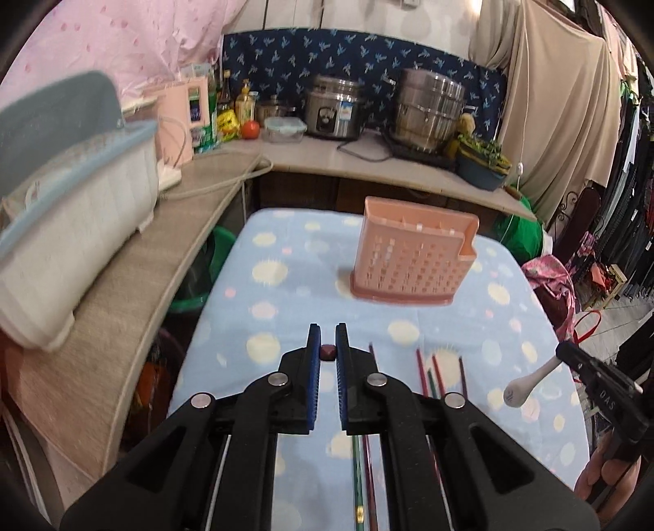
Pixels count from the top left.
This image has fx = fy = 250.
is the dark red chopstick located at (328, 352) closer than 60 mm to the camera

No.

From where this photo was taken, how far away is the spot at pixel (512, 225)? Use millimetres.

909 mm.

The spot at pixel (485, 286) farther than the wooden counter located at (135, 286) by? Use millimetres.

172 mm.

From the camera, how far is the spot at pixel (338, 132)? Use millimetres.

886 mm.

